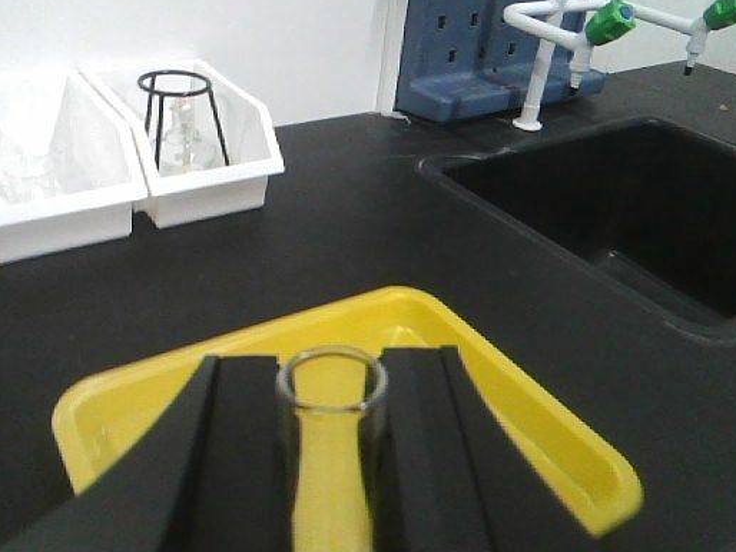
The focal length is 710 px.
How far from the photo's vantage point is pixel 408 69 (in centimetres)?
109.9

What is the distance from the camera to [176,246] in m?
0.73

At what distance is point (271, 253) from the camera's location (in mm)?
744

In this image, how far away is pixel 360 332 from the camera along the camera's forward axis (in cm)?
62.3

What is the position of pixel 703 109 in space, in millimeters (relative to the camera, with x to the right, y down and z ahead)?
(601, -301, 1297)

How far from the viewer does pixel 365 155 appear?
984 mm

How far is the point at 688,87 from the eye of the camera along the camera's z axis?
1.41 metres

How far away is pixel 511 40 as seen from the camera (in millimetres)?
1203

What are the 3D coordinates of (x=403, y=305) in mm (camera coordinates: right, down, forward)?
(32, 26, 644)

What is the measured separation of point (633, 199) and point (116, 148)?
3.047 ft

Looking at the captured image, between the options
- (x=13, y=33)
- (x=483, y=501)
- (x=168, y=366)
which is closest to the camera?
(x=483, y=501)

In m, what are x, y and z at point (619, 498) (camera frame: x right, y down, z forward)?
(0.164, 0.146, 0.490)

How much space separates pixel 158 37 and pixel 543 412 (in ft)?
2.12

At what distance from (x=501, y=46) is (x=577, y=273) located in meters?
0.57

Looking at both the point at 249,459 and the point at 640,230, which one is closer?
the point at 249,459

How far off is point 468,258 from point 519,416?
0.25 m

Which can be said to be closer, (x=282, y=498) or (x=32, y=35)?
(x=282, y=498)

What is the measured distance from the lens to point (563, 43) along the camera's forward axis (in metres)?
0.89

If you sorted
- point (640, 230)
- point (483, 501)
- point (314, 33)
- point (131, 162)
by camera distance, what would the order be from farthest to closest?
point (640, 230) → point (314, 33) → point (131, 162) → point (483, 501)

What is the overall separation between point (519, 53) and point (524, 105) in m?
0.16

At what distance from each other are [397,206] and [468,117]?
32.0 centimetres

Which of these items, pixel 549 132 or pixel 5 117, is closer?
pixel 5 117

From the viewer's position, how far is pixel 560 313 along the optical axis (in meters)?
0.71
